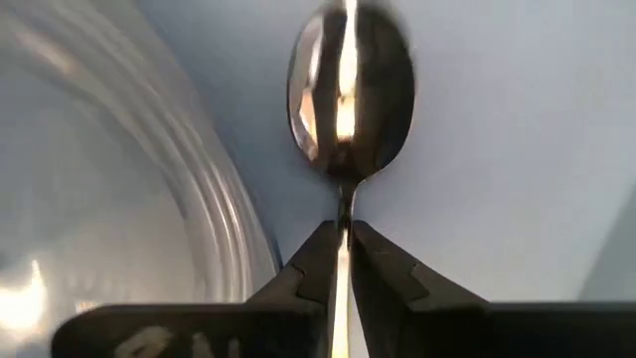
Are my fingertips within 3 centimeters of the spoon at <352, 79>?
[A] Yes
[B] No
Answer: B
